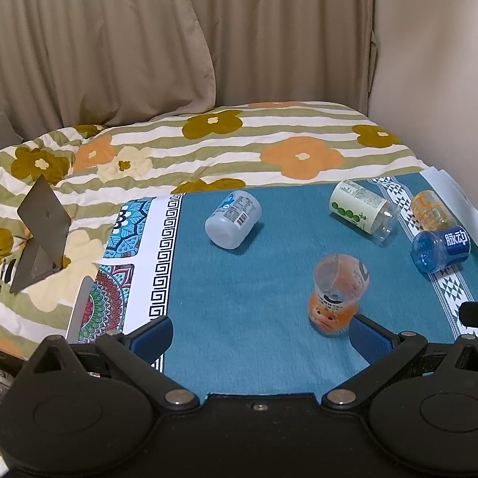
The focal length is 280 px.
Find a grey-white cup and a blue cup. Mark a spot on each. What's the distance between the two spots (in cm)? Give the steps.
Grey-white cup: pixel (233, 220), depth ≈ 37.9 cm
Blue cup: pixel (441, 247), depth ≈ 32.9 cm
Gap in the image plane ≈ 29.6 cm
Depth gap = 37.9 - 32.9 = 5.0 cm
Straight-line distance = sqrt(gap in the image plane^2 + depth gap^2) = sqrt(29.6^2 + 5.0^2) = 30.0 cm
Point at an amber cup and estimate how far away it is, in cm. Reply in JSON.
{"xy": [431, 211], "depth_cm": 38.8}
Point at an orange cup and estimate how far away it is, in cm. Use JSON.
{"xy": [336, 294], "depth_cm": 26.4}
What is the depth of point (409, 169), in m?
0.80
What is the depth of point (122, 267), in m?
0.41
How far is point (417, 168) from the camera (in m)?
0.79
